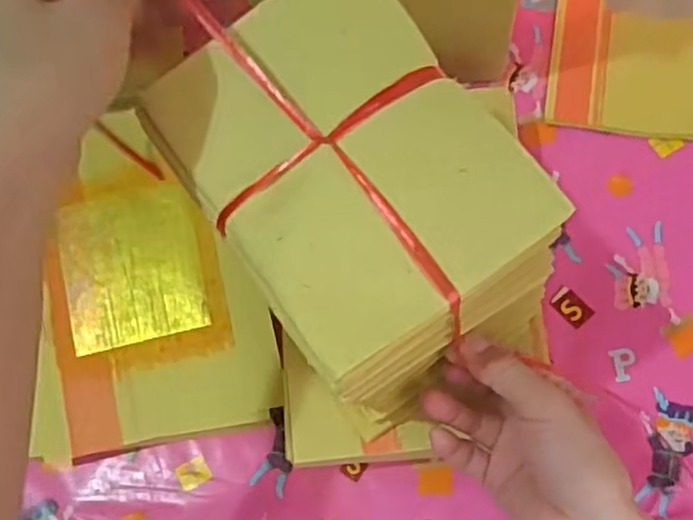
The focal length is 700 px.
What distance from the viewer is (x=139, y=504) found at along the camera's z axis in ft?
1.48

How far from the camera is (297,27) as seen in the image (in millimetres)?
321

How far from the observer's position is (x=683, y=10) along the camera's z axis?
52.7 cm

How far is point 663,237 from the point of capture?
1.554 ft

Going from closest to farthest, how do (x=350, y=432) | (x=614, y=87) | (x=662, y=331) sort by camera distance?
(x=350, y=432), (x=662, y=331), (x=614, y=87)

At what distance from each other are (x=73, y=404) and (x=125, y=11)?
269 millimetres

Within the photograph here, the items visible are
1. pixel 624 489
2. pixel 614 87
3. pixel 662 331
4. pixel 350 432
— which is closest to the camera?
pixel 624 489

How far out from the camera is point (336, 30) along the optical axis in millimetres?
316

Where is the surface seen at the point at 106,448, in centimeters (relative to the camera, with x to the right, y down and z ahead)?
(-15.4, 12.4, 45.4)

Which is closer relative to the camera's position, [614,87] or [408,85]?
[408,85]

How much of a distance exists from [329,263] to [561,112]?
0.29m

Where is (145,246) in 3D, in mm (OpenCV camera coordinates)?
(-133, -5, 493)

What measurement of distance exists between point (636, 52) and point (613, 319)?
7.95 inches

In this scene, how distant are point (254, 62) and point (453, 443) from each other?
0.666 ft

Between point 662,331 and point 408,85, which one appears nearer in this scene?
point 408,85

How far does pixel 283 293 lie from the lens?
0.945 ft

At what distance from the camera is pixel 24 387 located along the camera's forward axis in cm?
28.3

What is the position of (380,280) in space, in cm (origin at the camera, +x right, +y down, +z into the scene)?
(1.5, 1.0, 28.2)

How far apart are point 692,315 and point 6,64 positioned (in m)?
0.41

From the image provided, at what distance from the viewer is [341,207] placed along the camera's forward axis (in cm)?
29.2

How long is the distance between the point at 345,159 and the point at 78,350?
269 mm

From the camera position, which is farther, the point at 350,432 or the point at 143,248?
the point at 143,248

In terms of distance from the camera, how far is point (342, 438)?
0.40m
